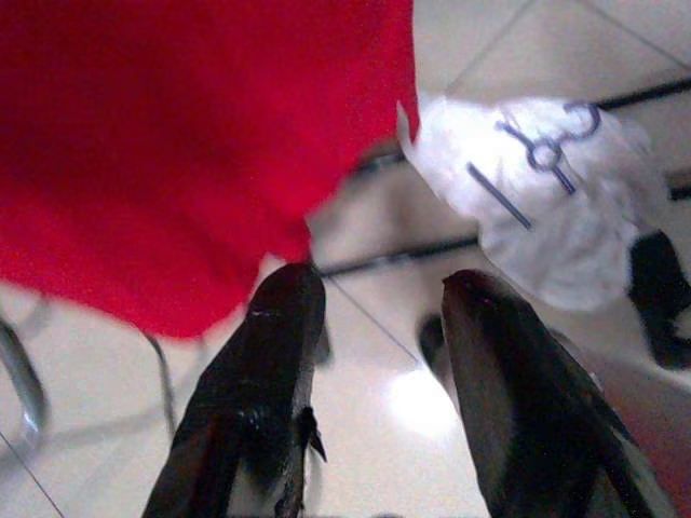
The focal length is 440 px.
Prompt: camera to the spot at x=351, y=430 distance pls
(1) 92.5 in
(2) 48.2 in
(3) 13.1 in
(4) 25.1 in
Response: 4

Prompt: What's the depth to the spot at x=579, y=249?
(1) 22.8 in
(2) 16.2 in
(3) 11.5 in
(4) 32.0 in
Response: 1

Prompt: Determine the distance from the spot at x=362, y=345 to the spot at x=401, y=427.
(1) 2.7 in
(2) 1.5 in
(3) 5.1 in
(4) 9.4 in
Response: 3

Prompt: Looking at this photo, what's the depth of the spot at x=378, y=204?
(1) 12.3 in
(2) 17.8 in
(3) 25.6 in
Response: 3

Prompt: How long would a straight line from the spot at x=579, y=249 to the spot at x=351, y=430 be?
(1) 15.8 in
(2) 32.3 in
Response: 1

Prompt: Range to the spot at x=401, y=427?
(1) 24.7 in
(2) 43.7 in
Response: 1

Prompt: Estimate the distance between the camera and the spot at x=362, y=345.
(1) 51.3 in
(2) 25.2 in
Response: 2

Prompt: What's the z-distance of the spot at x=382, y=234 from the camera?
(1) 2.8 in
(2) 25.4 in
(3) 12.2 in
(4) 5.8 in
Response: 2

